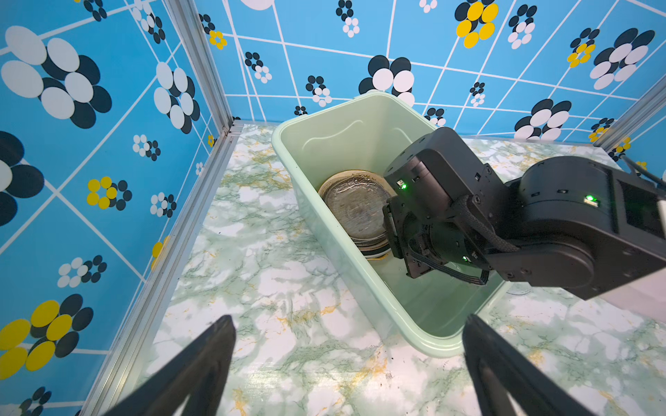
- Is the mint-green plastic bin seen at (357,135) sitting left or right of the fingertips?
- That's right.
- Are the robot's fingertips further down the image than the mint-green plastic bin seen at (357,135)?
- Yes.
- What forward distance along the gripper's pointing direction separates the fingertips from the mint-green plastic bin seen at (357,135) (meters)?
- 0.421 m more.
